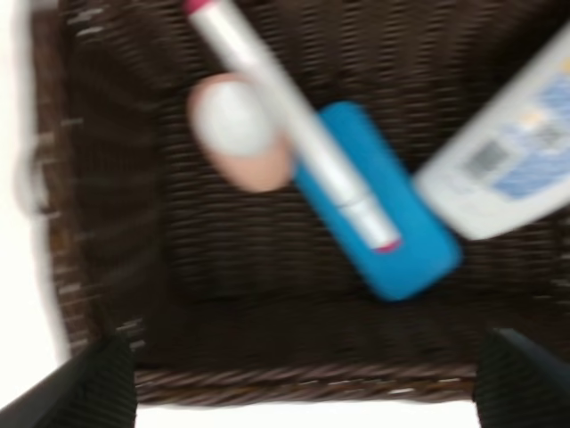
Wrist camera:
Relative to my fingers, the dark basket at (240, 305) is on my left.
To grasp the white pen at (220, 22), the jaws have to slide left.
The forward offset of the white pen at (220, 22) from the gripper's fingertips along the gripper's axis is 173 millimetres.
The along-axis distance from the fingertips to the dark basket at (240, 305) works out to 147 millimetres.
